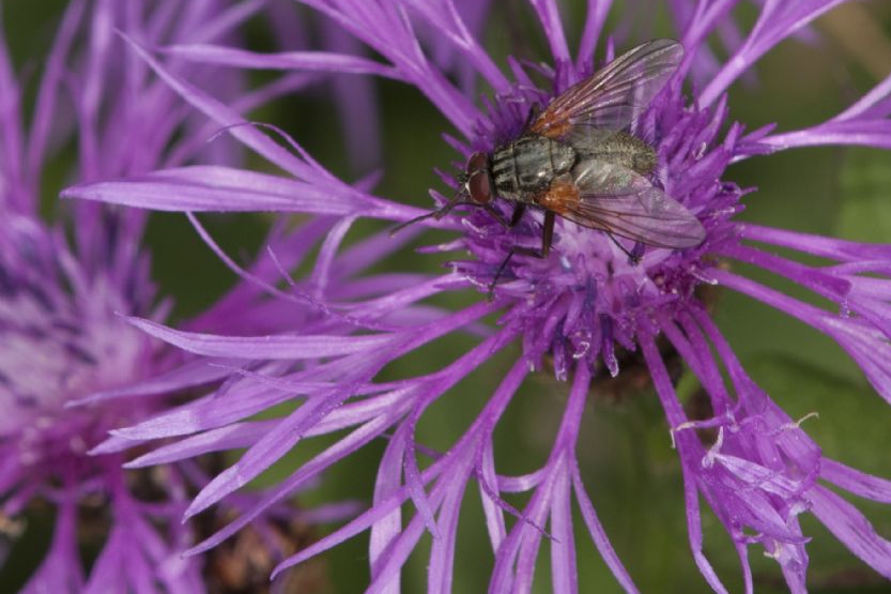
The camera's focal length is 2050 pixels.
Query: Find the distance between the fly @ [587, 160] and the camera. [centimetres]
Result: I'd say 9.4 centimetres.
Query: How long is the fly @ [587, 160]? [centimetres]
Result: It comes to about 1.5 centimetres.
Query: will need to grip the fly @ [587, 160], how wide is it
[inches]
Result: It measures about 0.3 inches.
